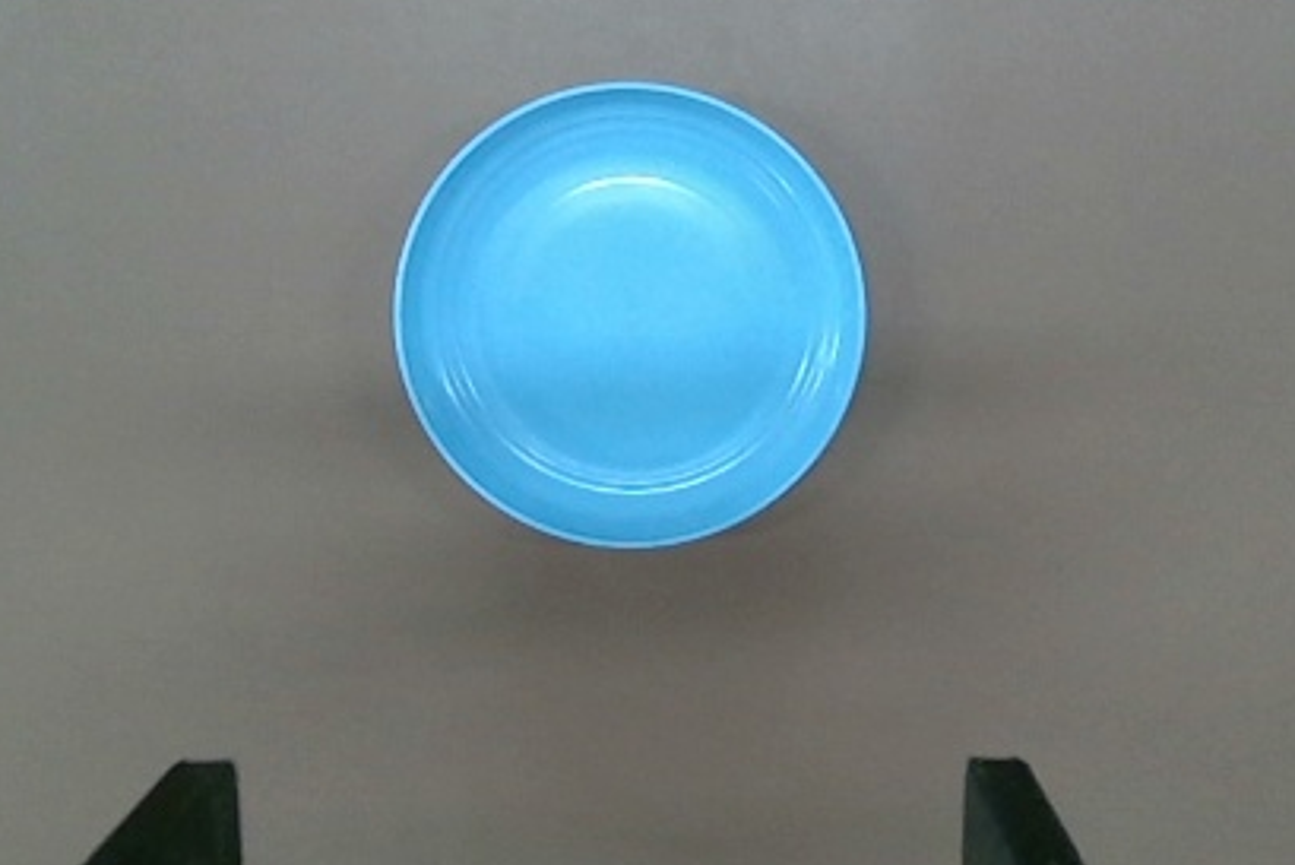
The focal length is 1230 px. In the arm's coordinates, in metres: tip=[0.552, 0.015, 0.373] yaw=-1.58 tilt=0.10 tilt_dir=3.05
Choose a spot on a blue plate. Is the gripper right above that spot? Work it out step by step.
Blue plate: pixel (628, 299)
Spot straight below the gripper: (666, 304)
Error right in the picture ≈ -0.016 m
Error up in the picture ≈ 0.003 m
Picture right, in the arm's axes = (cos(yaw), sin(yaw)) = (cos(-1.58), sin(-1.58)) = (-0.009, -1.000)
Picture up, in the arm's axes = (-sin(yaw), cos(yaw)) = (1.000, -0.009)
Move = error right × picture right + error up × picture up = -0.016 × (-0.009, -1.000) + 0.003 × (1.000, -0.009) = (0.003, 0.016) m
New position = tip + move = (0.552, 0.015) + (0.003, 0.016) = (0.555, 0.031) m
Length of the move = √(0.003² + 0.016²) = 0.016 m
Lined up (within 0.02 m)? 0.016 < 0.02, so yes
